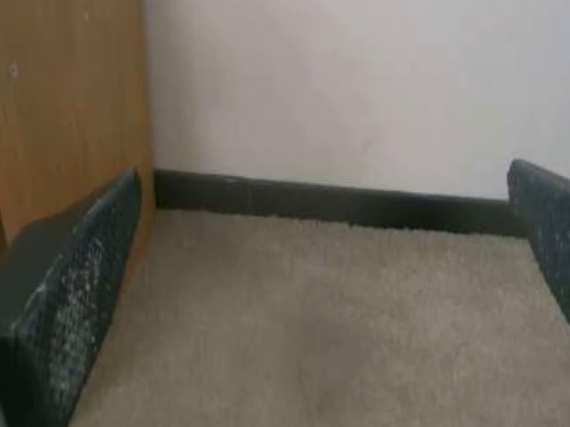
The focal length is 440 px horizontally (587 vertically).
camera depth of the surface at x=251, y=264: 0.675 m
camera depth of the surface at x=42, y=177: 0.403 m
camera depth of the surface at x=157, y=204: 0.738 m
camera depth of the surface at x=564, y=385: 0.567 m
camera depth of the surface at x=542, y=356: 0.594 m
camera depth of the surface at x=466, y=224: 0.748 m
